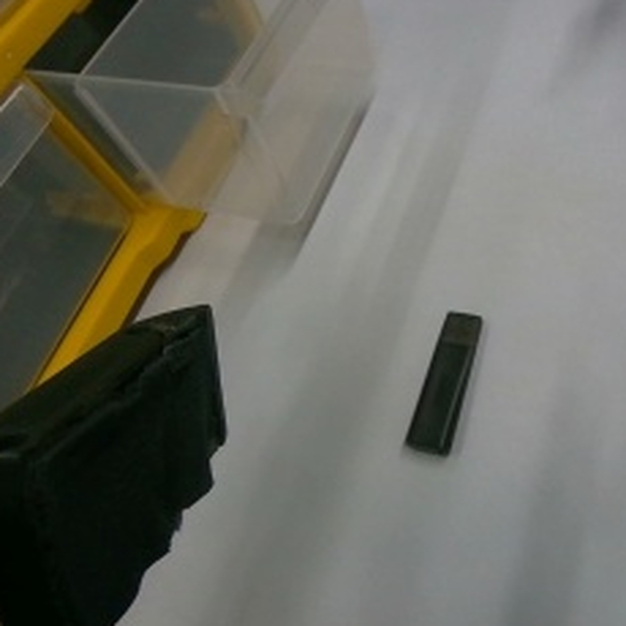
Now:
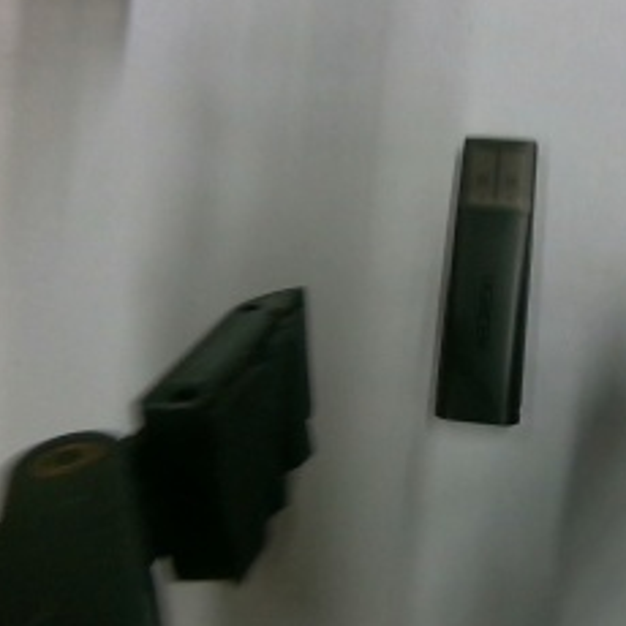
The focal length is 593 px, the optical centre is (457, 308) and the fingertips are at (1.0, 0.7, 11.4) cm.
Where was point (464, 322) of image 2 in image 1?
[429, 393]
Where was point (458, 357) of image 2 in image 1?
[423, 410]
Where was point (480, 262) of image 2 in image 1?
[444, 367]
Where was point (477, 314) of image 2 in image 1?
[437, 390]
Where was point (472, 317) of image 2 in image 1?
[434, 391]
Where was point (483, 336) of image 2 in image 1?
[437, 400]
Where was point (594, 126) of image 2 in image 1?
[513, 315]
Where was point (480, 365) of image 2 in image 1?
[433, 415]
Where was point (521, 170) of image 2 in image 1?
[472, 328]
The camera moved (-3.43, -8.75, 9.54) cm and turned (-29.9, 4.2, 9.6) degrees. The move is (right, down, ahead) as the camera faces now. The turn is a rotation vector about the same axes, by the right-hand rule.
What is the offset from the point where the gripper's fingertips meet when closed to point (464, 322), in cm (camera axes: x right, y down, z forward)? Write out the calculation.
Same point in image 1: (429, 393)
Lens distortion: small
Corrected for the turn = (429, 393) rotated by (29.9, -4.2, -9.6) degrees = (369, 80)
Disparity in y = 80 - 322 = -242 px
Pixels from centre = 80 - 308 = -228 px
Depth = (focal length × move down - pixels from centre × move ahead) / disparity = (593 × (-8.75) - (-228) × 9.54) / (-242) = (-5188.75 - (-2175.12)) / (-242) = -3013.63 / (-242) = 12.5 cm
Right of the camera = (x - centre x) × depth / focal length = (464 - 457) × 12.5 / 593 = 0.1 cm
Down from the camera = (y - centre y) × depth / focal length = (322 - 308) × 12.5 / 593 = 0.3 cm
Offset = (right, down, depth) - fingertips = (0.1, 0.3, 12.5) - (1.0, 0.7, 11.4) = (-0.9, -0.4, 1.1) cm
Would closing now pinch that exact spot? maybe
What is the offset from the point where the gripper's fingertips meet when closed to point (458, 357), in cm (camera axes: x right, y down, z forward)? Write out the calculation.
Same point in image 1: (423, 410)
Lens distortion: small
Corrected for the turn = (423, 410) rotated by (29.9, -4.2, -9.6) degrees = (367, 100)
Disparity in y = 100 - 357 = -257 px
Pixels from centre = 100 - 308 = -208 px
Depth = (focal length × move down - pixels from centre × move ahead) / disparity = (593 × (-8.75) - (-208) × 9.54) / (-257) = (-5188.75 - (-1984.32)) / (-257) = -3204.43 / (-257) = 12.5 cm
Right of the camera = (x - centre x) × depth / focal length = (458 - 457) × 12.5 / 593 = 0.0 cm
Down from the camera = (y - centre y) × depth / focal length = (357 - 308) × 12.5 / 593 = 1.0 cm
Offset = (right, down, depth) - fingertips = (0.0, 1.0, 12.5) - (1.0, 0.7, 11.4) = (-1.0, 0.3, 1.1) cm
Would closing now pinch that exact spot? maybe
